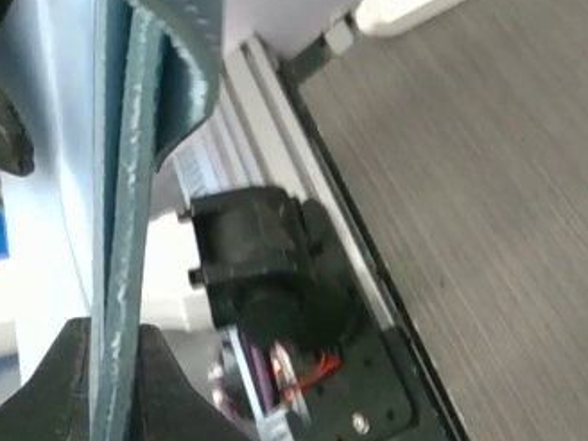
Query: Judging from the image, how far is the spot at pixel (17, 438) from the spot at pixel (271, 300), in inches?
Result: about 15.3in
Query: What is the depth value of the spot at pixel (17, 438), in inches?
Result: about 3.2in
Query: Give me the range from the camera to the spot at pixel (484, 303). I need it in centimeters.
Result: about 52.7cm
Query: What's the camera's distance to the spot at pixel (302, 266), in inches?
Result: about 18.7in
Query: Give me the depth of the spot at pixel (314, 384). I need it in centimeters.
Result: about 55.9cm
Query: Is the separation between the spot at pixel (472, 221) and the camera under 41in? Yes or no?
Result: yes
